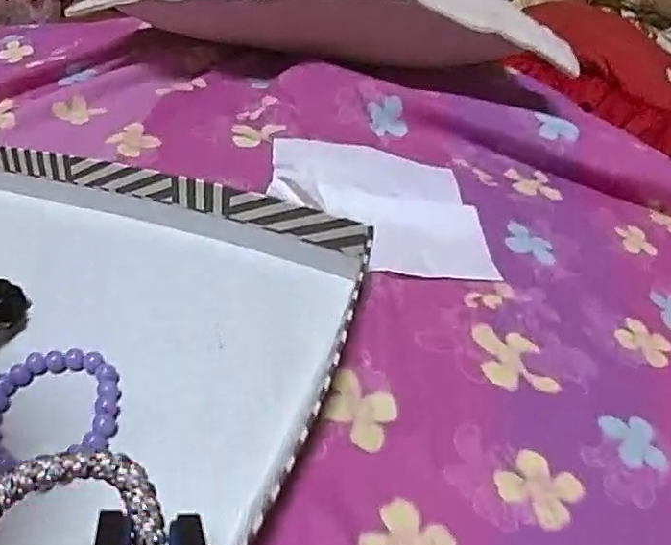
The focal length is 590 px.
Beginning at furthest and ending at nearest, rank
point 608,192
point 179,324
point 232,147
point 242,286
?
point 608,192, point 232,147, point 242,286, point 179,324

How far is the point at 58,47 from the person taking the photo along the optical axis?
0.58 metres

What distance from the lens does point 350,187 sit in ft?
1.23

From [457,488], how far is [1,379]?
20.2cm

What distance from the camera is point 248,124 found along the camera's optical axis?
0.44 m

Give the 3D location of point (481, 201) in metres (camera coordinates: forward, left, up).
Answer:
(0.404, -0.104, 0.051)

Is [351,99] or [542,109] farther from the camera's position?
[542,109]

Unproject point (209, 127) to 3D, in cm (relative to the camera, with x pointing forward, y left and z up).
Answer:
(43.6, 9.0, 11.3)

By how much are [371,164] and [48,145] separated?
0.23 meters

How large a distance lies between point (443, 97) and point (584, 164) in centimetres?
12.7

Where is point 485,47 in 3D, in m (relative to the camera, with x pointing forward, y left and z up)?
(0.475, -0.141, 0.193)

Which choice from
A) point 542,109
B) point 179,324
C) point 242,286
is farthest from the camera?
point 542,109

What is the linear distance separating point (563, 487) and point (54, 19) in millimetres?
843

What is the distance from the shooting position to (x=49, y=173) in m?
0.32

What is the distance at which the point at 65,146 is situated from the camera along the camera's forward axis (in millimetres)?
390

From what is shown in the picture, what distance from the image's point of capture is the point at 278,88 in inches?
19.14

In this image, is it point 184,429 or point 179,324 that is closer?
point 184,429

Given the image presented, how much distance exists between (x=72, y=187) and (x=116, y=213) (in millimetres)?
33

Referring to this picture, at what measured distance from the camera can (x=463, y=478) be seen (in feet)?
0.77

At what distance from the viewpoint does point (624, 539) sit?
8.82 inches

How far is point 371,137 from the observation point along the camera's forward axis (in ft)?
1.48

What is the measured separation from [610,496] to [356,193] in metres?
0.22
